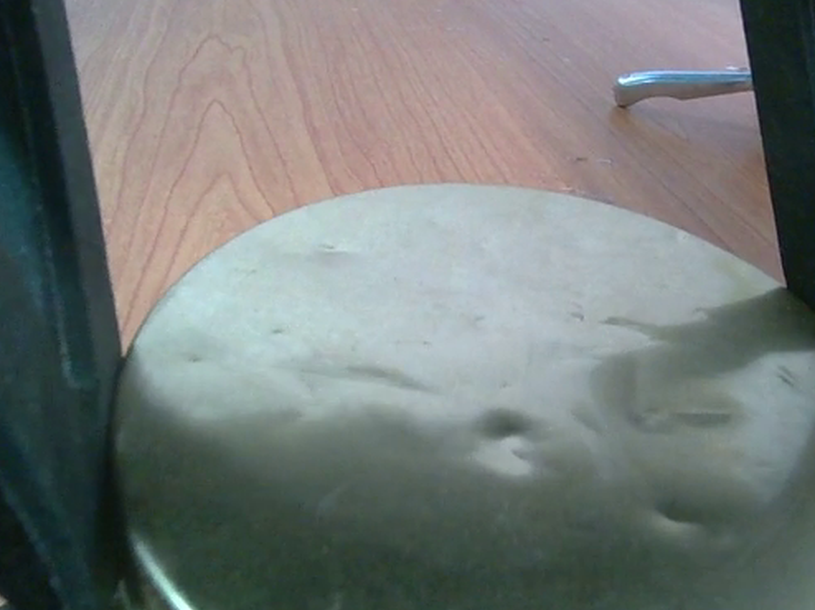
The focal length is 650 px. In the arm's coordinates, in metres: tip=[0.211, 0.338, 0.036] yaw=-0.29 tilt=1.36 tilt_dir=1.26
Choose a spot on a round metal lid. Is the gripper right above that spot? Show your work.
Round metal lid: pixel (472, 452)
Going straight down, the gripper lands at: (504, 552)
Error right in the image ≈ -0.007 m
Error up in the image ≈ -0.015 m (measured in the arm's xy plane; from this camera angle, the point appears above the landing spot)
Image right, in the arm's axes = (cos(yaw), sin(yaw)) = (cos(-0.29), sin(-0.29)) = (0.958, -0.286)
Image up, in the arm's axes = (-sin(yaw), cos(yaw)) = (0.286, 0.958)
Move = error right · image right + error up · image up = -0.007 · (0.958, -0.286) + (-0.015) · (0.286, 0.958) = (-0.011, -0.012) m
Goal = tip + move = (0.211, 0.338) + (-0.011, -0.012) = (0.200, 0.326) m
Length of the move = √((-0.011)² + (-0.012)²) = 0.016 m
Lined up (within 0.02 m)? 0.016 < 0.02, so yes
